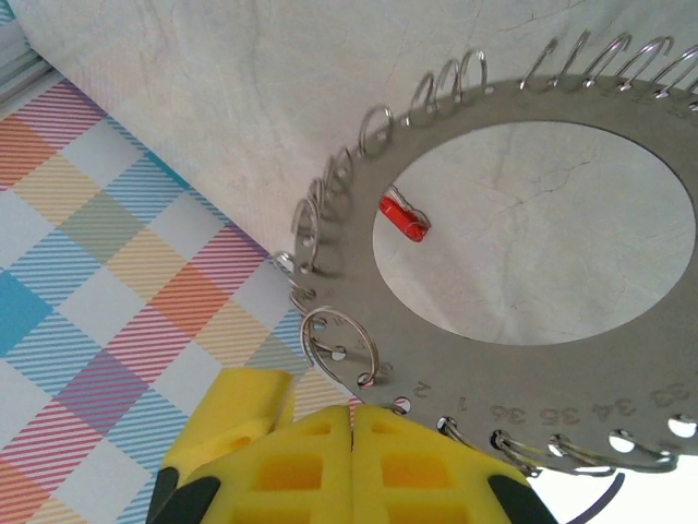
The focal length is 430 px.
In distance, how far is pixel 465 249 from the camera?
332mm

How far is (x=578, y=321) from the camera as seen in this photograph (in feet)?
1.027

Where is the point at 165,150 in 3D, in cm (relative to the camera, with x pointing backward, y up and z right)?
(-57.7, 15.3, -24.2)

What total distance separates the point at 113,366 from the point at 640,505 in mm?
682

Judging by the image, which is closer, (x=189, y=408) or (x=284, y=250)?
(x=284, y=250)

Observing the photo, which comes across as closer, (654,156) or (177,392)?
(654,156)

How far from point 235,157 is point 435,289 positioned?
0.253 meters

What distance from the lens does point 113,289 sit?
64.3 cm

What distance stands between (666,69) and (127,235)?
0.686 metres

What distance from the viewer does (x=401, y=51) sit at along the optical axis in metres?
0.231

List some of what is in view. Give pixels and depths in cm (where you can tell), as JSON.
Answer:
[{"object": "keyring", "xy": [480, 371]}, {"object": "key", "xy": [404, 216], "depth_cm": 34.0}]

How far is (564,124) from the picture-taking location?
0.673 ft

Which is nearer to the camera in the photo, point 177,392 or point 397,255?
point 397,255

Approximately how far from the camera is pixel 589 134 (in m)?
0.201

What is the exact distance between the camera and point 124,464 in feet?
1.952

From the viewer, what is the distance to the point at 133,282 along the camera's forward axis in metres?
0.654

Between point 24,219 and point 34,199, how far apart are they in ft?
0.113

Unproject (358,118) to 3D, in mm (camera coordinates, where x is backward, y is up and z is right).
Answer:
(-294, 99, 10)
